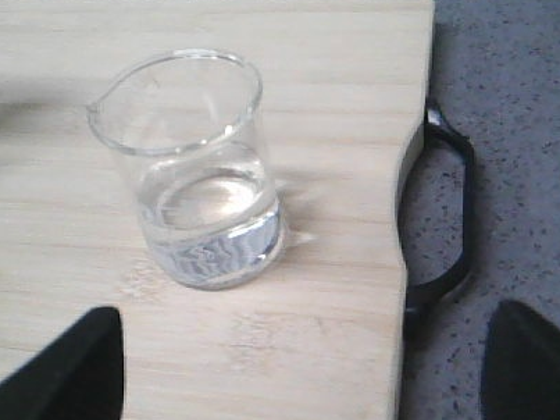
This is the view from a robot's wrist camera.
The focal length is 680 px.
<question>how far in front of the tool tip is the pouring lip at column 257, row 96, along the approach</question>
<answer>Still 8.3 cm.</answer>
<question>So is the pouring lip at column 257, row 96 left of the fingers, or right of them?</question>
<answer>Left for the pouring lip at column 257, row 96.</answer>
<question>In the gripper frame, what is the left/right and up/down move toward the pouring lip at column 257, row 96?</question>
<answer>Shift 1.5 cm to the left and 2.3 cm up.</answer>
